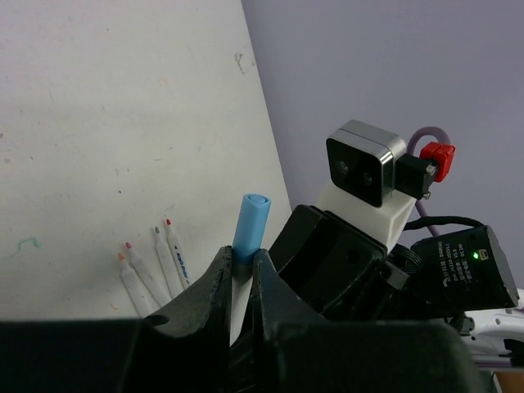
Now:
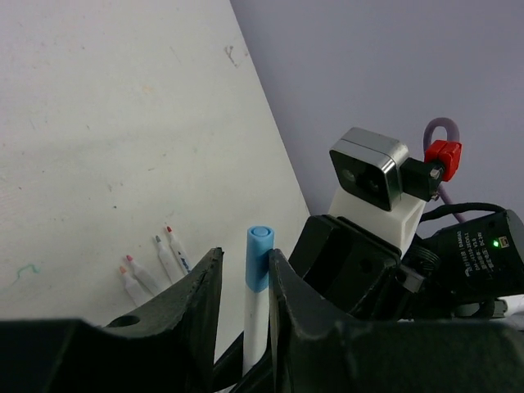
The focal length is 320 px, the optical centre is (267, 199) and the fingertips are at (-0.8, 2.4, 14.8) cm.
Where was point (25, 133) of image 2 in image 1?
[43, 104]
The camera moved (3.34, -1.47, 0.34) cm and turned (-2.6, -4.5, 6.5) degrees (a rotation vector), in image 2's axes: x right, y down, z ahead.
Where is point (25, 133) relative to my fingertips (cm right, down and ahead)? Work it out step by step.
Same point in image 1: (43, 104)
Lens distortion: small
Without the rotation = (43, 104) rotated by (2.6, 4.5, -6.5) degrees = (67, 117)
Disparity in x = 67 - 25 = 42 px
Pixels from centre = 67 - 267 = -200 px
Depth = (focal length * move right - pixels from centre * move ahead) / disparity = (320 * 3.34 - (-200) * 0.34) / 42 = (1068.8 - (-68)) / 42 = 1136.8 / 42 = 27.1 cm
Right of the camera: about -20.7 cm
Down from the camera: about -5.6 cm
From the fingertips = (right, down, depth) - fingertips = (-20.7, -5.6, 27.1) - (-0.8, 2.4, 14.8) = (-19.9, -8.0, 12.3) cm
Between the fingers? no
